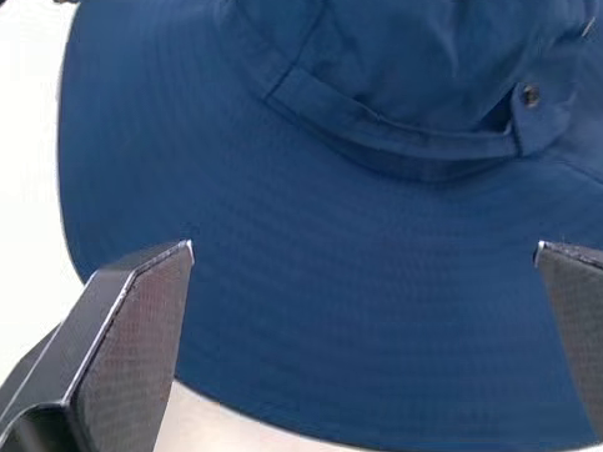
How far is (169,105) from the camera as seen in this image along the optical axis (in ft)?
0.621

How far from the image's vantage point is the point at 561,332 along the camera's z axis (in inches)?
3.75

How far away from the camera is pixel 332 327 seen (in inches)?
6.03

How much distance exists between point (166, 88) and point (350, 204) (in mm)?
88

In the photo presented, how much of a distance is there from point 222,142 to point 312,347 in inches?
3.17

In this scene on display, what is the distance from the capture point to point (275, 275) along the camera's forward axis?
0.160 metres

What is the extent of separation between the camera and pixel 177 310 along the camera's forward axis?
0.307 ft

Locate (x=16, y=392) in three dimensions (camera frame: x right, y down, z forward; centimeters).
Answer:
(-3.4, 2.0, 5.8)

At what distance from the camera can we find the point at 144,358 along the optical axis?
0.248ft

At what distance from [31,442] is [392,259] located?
125mm

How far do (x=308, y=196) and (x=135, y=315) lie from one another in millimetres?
105

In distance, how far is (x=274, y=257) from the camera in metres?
0.162

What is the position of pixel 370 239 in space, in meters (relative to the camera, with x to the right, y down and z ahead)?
(0.023, 0.004, 0.167)

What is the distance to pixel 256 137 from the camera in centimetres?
18.1

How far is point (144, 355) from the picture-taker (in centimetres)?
7.6

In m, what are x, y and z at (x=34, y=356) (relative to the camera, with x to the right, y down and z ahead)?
(-0.034, 0.017, 0.062)

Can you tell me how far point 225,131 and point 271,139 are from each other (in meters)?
0.018
